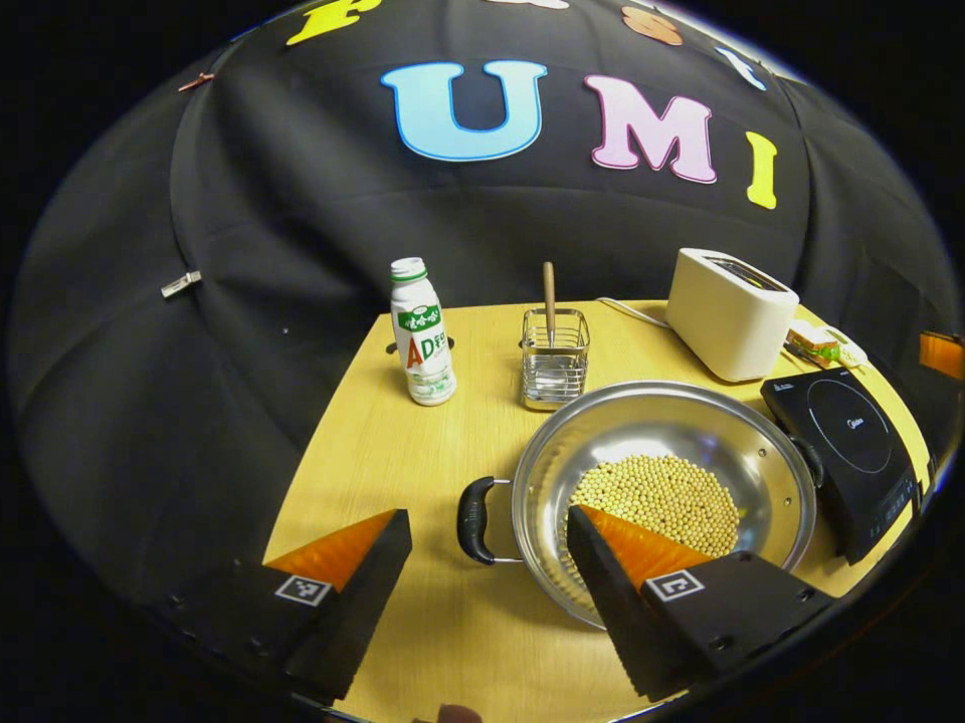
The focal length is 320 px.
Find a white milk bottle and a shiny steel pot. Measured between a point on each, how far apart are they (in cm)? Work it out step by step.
White milk bottle: pixel (415, 302), depth ≈ 31.7 cm
Shiny steel pot: pixel (633, 418), depth ≈ 30.0 cm
Gap across the image ≈ 26.0 cm
Depth gap = 31.7 - 30.0 = 1.7 cm
Total distance = √(gap across the image² + depth gap²) = √(26.0² + 1.7²) = 26.1 cm
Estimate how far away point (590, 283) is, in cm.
71.0
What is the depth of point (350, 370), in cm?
45.7
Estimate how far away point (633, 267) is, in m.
0.684
